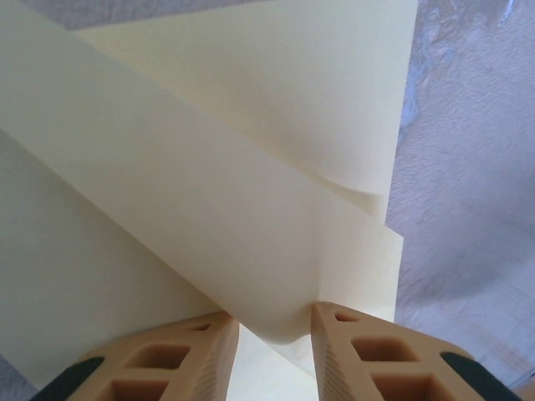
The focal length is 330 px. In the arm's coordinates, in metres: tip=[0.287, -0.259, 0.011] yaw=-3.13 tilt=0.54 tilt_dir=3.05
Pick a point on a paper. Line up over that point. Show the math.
Paper: pixel (252, 230)
Spot straight below the gripper: (266, 317)
Gap right in the image: about -0.005 m
Gap up in the image: about 0.033 m
Image right, in the arm's axes = (cos(yaw), sin(yaw)) = (cos(-3.13), sin(-3.13)) = (-1.000, -0.012)
Image up, in the arm's axes = (-sin(yaw), cos(yaw)) = (0.012, -1.000)
Move = gap right * image right + gap up * image up = -0.005 * (-1.000, -0.012) + 0.033 * (0.012, -1.000) = (0.005, -0.033) m
Target = tip + move = (0.287, -0.259) + (0.005, -0.033) = (0.292, -0.292) m
Length of the move = sqrt(0.005^2 + (-0.033)^2) = 0.033 m
Already lined up (within 0.02 m)? 0.033 >= 0.02, so no
